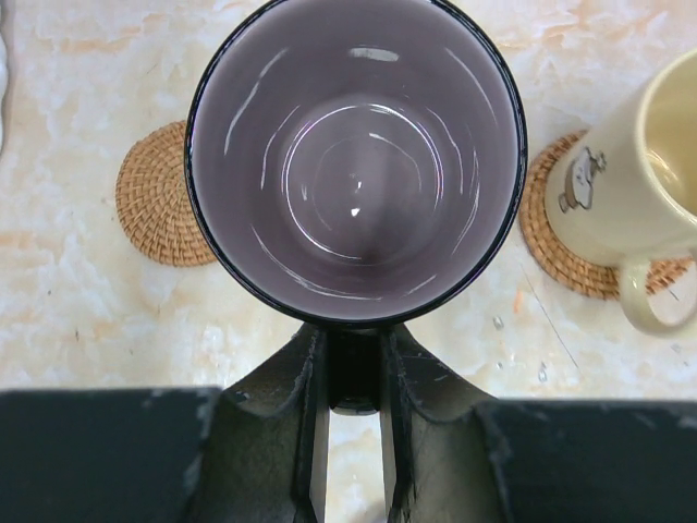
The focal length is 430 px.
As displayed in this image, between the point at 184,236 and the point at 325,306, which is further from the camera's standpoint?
the point at 184,236

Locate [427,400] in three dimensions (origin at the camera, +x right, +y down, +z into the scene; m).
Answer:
(0.012, 0.023, 0.071)

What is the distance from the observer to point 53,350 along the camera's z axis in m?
0.268

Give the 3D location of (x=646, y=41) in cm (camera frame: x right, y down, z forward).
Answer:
(18.7, -14.1, 27.0)

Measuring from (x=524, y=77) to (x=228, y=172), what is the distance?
0.755 feet

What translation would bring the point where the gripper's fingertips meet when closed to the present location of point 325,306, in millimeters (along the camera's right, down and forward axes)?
(-9, -7, -34)

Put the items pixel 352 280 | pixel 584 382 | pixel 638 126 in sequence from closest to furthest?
pixel 352 280 < pixel 638 126 < pixel 584 382

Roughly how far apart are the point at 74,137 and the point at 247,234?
24.1cm

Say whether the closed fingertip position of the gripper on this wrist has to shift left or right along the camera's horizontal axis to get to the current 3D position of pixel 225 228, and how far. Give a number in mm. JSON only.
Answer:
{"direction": "left", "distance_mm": 35}

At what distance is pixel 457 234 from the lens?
0.126 meters

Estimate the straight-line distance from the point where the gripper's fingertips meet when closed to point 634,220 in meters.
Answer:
0.129

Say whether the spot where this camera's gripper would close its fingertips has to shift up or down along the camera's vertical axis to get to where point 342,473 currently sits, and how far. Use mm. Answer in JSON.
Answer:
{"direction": "down", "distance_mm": 105}

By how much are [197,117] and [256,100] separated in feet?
0.065

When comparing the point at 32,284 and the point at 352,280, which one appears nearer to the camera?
the point at 352,280

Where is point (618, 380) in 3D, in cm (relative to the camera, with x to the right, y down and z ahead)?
(15.4, 6.9, 24.6)

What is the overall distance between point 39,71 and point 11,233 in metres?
0.115

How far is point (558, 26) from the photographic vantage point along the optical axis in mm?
275

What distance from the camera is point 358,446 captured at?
25.0 cm

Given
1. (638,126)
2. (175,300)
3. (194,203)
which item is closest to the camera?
(194,203)

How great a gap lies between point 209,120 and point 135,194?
191mm

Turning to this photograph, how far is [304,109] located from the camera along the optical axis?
135mm

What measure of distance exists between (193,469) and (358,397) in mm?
101

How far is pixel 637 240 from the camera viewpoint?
0.624 ft

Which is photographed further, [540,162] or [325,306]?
[540,162]

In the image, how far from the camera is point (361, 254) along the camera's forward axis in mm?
147

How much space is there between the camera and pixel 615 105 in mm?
266

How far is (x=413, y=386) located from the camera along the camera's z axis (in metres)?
0.079
